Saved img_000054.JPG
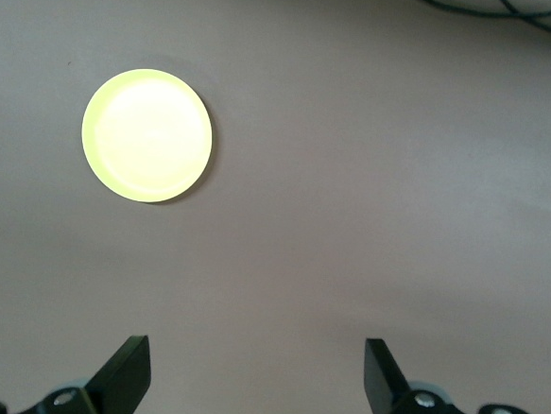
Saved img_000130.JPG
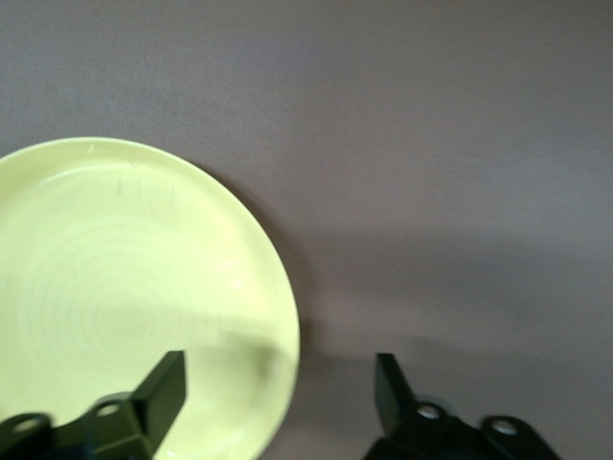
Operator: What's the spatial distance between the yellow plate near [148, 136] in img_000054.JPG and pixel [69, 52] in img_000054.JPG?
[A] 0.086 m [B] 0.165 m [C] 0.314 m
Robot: [B] 0.165 m
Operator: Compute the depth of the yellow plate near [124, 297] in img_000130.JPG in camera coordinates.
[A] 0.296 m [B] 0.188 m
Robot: [B] 0.188 m
